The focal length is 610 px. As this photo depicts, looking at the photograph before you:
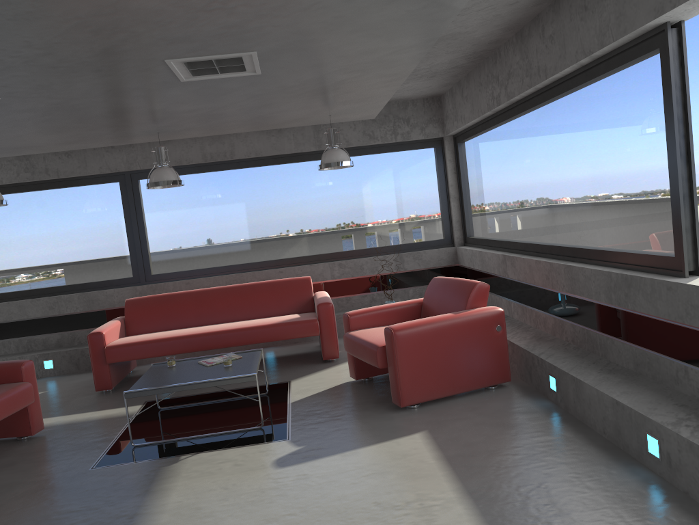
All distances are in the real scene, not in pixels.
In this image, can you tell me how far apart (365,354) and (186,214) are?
13.3 ft

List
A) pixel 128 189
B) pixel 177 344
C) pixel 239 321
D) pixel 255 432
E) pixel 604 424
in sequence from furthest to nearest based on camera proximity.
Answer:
pixel 128 189 > pixel 239 321 > pixel 177 344 > pixel 255 432 > pixel 604 424

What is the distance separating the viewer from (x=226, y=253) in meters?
8.13

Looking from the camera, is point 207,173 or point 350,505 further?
point 207,173

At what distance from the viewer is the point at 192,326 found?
23.3 feet

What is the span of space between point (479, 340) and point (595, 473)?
1.67 m

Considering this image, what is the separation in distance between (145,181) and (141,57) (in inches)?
181

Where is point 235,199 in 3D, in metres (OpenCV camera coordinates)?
(-1.53, -0.84, 8.10)

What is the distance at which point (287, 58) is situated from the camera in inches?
158

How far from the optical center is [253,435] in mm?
4589

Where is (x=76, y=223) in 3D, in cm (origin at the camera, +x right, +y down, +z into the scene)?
(-358, -51, 793)

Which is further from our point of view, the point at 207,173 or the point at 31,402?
the point at 207,173

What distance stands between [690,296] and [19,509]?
13.8 ft

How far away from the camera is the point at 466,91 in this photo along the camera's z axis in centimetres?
696

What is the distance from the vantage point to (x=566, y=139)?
5.07 metres

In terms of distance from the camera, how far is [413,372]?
15.4ft

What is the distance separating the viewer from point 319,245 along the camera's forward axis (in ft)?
27.0

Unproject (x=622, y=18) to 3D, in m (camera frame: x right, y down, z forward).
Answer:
(1.68, -1.50, 3.72)

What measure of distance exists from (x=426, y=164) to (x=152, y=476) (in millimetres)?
5619

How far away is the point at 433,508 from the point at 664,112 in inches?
105

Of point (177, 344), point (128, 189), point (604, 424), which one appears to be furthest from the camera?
point (128, 189)

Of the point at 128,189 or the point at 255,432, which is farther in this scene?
the point at 128,189

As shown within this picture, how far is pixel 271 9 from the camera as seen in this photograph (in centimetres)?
305
